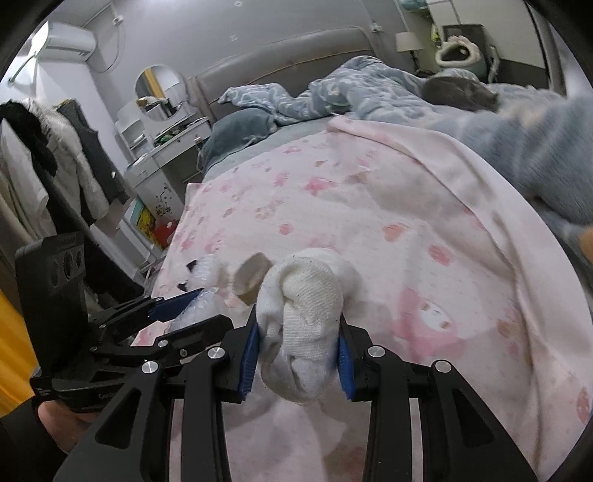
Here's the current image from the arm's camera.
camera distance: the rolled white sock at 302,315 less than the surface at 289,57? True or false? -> true
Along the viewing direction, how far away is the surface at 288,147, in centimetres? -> 61.0 centimetres
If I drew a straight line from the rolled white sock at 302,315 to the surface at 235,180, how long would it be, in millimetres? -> 541 millimetres
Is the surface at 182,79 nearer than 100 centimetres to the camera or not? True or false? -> false
